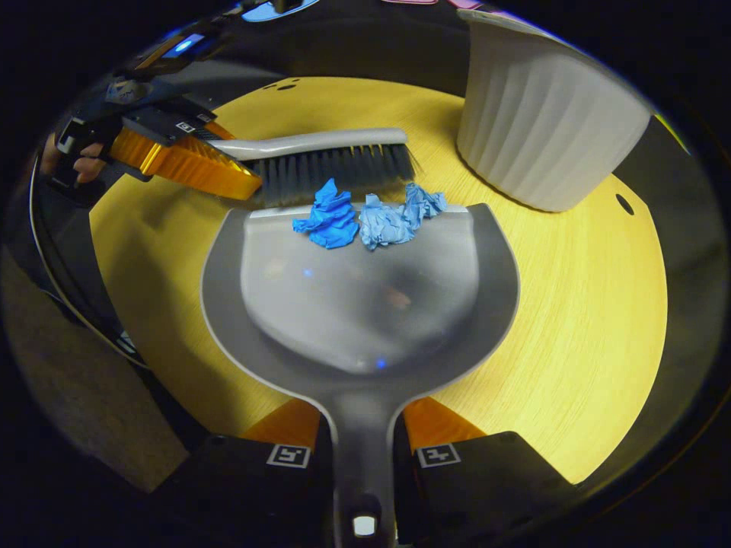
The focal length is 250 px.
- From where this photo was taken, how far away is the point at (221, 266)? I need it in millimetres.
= 156
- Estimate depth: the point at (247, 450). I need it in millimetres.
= 59
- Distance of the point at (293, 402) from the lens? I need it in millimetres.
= 113
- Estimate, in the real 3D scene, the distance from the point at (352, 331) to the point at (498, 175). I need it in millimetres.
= 234
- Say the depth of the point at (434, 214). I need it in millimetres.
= 184
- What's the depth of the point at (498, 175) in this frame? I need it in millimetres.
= 218
